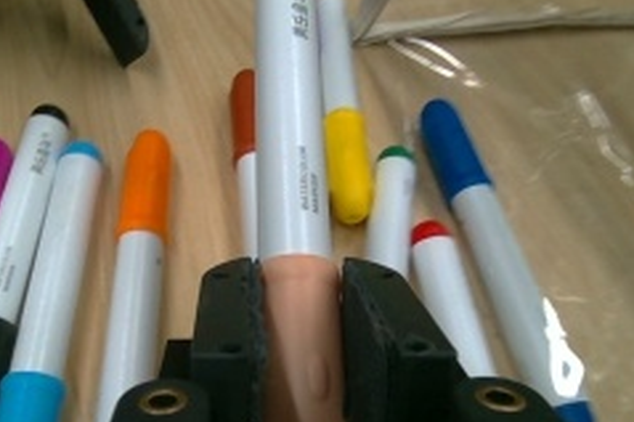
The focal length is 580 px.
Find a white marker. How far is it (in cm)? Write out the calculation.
Pixel: (136, 285)
Edge pixels: (112, 290), (160, 296)
Size in the image = √((160 − 112)² + (296 − 290)²) = 48 px
Physical size ≈ 1.4 cm
Distance = focal length × physical size / size in the image = 580 × 1.4 / 48 = 16.9 cm
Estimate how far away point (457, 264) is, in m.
0.190
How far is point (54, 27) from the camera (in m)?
0.253
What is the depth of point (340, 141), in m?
0.210
